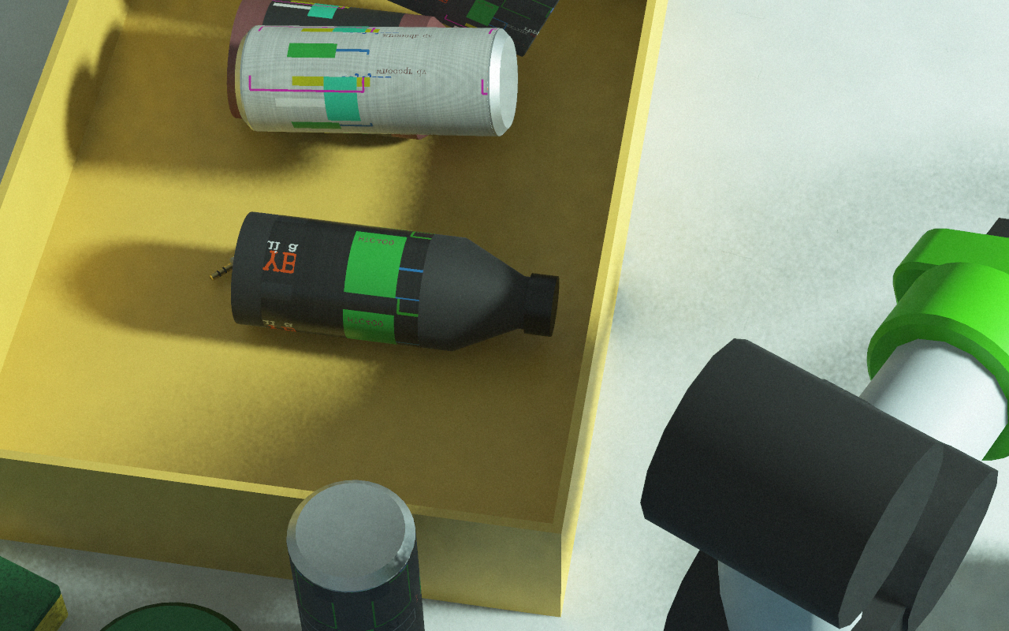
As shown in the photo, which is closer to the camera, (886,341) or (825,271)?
(886,341)

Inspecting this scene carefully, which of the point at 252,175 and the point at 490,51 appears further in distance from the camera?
the point at 252,175

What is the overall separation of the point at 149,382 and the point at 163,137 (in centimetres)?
15.8

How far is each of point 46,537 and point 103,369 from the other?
101 mm

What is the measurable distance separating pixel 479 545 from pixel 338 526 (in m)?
0.103

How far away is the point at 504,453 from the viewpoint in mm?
1152

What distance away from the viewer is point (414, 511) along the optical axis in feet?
3.443

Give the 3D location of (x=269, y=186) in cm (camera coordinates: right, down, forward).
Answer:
(-12.3, -6.8, 125.2)

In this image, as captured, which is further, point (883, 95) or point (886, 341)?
point (883, 95)

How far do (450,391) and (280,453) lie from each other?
0.292ft

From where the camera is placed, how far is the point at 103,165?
126.2cm

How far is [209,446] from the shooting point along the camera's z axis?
45.56 inches

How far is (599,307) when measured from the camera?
111.3 centimetres

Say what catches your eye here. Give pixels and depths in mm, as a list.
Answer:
- can (377, 80): 1163 mm

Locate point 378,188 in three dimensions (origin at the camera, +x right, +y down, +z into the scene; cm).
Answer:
(-6.6, -6.6, 125.0)

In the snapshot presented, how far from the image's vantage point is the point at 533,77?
4.244 feet

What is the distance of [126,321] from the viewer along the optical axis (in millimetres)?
1202

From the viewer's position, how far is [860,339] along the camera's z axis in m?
1.192
